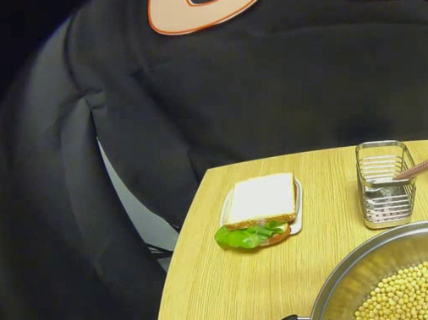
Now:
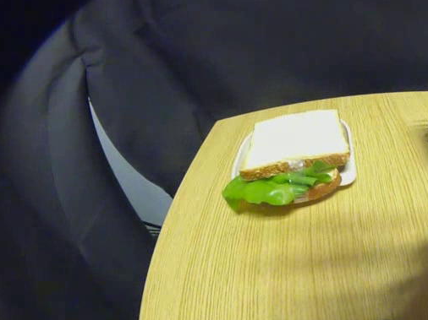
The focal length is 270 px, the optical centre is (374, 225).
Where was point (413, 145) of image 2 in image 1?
[347, 199]
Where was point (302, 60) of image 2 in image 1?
[273, 118]
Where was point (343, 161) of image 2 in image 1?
[291, 218]
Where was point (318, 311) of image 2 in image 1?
[272, 314]
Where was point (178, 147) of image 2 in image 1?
[177, 184]
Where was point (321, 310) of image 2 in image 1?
[274, 314]
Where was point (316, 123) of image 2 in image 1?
[276, 186]
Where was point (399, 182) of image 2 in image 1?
[331, 230]
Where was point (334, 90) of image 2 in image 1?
[300, 142]
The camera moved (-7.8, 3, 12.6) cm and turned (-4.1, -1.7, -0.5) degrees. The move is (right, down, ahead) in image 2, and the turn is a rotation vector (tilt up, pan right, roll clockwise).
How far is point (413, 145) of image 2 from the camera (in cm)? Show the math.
Same point in image 1: (347, 199)
Lens distortion: too large to triangulate
Estimated depth ≈ 31.4 cm
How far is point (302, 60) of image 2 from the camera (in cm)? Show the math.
Same point in image 1: (273, 118)
Lens distortion: too large to triangulate
Estimated depth ≈ 39.9 cm
